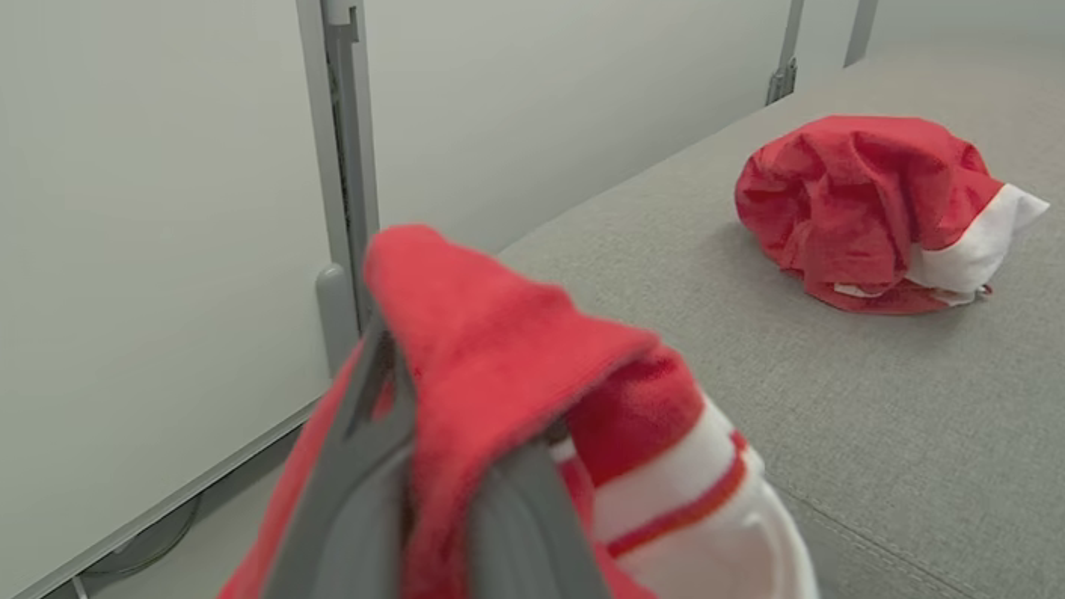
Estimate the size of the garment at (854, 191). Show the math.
True size ≈ 14.2 cm
Opposite edges: (781, 138), (986, 289)
Apparent size = √((986 - 781)² + (289 - 138)²) = 255 px
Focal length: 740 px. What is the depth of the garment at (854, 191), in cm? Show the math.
Depth = focal length · true size / apparent size = 740 · 14.2 / 255 = 41.2 cm
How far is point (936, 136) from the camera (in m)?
0.413
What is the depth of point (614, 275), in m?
0.539
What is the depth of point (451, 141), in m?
0.861
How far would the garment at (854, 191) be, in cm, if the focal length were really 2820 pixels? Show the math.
Depth = focal length · true size / apparent size = 2820 · 14.2 / 255 = 157.0 cm
